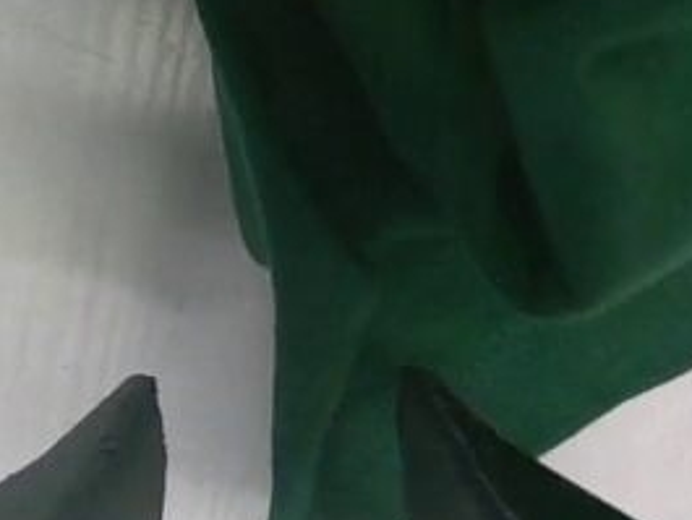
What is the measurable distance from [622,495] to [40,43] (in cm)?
12.0

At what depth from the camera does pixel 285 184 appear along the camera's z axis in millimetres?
127

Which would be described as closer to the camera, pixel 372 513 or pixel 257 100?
pixel 257 100

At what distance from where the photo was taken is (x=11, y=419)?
0.166m

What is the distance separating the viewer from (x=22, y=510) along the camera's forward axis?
9.4 centimetres

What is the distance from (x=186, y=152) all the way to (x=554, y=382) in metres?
0.069

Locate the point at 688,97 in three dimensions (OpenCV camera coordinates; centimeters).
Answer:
(3.2, -1.5, 9.7)

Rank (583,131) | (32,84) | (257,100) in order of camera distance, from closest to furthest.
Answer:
(583,131)
(257,100)
(32,84)

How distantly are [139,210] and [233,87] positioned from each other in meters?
0.040

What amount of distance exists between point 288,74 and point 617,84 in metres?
0.048

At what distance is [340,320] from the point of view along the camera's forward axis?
13.8cm

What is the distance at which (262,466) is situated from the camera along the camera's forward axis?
0.170 metres

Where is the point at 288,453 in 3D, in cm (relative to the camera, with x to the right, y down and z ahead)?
(-0.8, 2.7, 14.3)

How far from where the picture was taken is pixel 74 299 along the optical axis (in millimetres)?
162

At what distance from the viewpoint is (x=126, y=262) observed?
0.161 m

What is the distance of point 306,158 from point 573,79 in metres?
0.045

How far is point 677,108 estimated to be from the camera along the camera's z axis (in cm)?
9.7

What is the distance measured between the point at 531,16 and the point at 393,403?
0.268 feet

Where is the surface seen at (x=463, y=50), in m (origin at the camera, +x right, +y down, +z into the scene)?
(0.013, -0.023, 0.115)

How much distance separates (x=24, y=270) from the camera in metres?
0.160

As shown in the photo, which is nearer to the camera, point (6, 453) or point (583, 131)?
point (583, 131)

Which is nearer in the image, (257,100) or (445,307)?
(257,100)

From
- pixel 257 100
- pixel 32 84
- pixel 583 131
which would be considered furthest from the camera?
pixel 32 84
